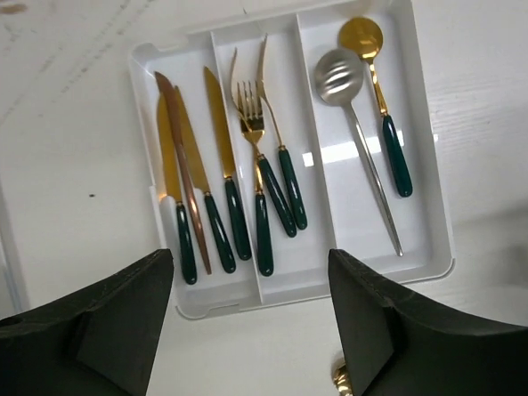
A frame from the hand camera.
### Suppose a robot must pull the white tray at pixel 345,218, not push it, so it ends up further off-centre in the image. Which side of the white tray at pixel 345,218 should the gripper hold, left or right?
Right

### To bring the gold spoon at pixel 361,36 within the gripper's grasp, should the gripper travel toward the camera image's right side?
Yes

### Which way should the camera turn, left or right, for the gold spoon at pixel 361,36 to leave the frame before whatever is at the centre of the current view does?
Left

